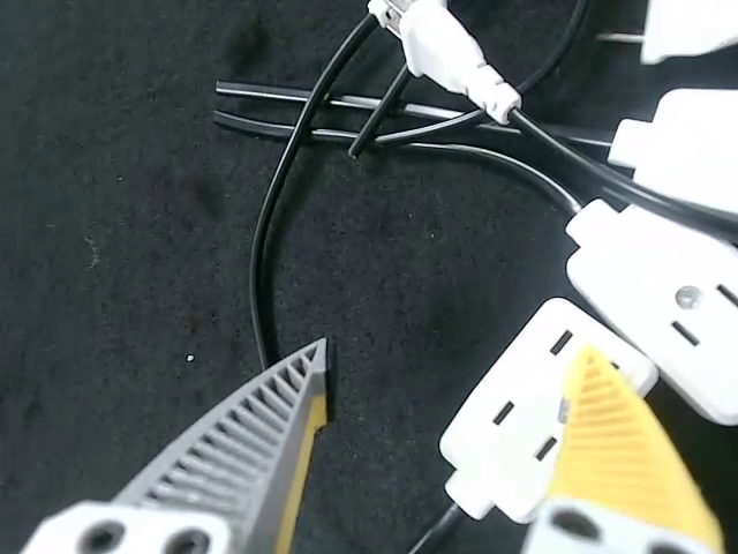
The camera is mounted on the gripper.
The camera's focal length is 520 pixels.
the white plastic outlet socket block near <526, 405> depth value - 5.3 inches
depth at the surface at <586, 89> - 6.1 inches
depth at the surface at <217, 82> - 7.8 inches
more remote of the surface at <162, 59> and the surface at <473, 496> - the surface at <162, 59>
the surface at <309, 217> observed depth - 7.0 inches
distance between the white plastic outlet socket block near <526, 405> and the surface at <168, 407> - 4.8 inches
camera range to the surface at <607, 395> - 4.3 inches
